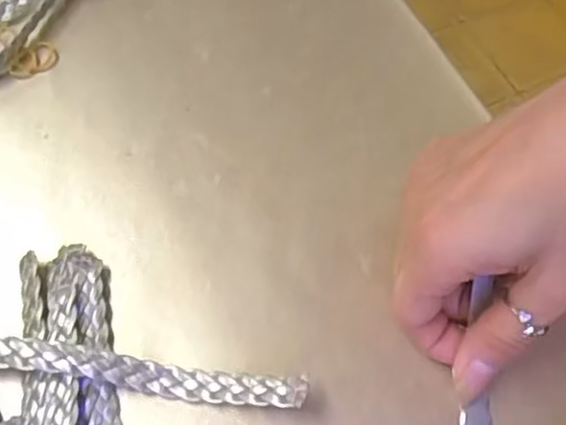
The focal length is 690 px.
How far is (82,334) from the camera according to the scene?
28.4 cm

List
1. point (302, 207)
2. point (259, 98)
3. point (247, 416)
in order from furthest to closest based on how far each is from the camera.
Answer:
point (259, 98)
point (302, 207)
point (247, 416)

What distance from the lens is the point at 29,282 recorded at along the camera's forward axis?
296 mm

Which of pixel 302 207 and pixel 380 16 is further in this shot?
pixel 380 16

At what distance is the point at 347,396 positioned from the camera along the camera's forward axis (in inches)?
11.18

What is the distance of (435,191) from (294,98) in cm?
11.7

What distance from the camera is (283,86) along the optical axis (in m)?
0.354

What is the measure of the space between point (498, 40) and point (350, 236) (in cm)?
113.7

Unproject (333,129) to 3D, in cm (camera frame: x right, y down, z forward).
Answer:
(2.5, -4.2, 34.4)

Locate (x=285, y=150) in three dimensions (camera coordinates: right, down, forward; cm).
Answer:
(0.1, -3.1, 33.6)

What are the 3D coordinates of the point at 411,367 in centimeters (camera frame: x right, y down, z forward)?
(5.3, 6.4, 29.0)

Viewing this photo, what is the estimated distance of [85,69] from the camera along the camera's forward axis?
1.167ft

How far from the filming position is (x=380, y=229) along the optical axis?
0.315 metres

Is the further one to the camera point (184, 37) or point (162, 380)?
point (184, 37)

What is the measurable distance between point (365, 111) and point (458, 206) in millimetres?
115

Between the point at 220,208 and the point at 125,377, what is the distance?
0.275ft

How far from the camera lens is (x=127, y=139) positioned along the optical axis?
33.8cm

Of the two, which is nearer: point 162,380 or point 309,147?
point 162,380

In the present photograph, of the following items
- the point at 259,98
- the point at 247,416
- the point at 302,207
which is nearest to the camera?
the point at 247,416

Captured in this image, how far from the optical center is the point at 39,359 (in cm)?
26.9

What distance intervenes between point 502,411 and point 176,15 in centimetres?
25.7

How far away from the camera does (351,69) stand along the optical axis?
36.3 centimetres

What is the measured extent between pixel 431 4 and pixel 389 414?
1208 millimetres
